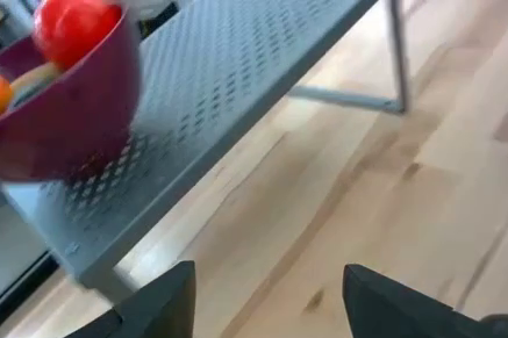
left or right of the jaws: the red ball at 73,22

left

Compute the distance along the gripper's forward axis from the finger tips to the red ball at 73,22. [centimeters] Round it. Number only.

15

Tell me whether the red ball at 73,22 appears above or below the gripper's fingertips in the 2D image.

above

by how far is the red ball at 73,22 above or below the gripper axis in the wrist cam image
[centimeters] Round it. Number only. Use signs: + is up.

+9

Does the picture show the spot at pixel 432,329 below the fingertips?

yes

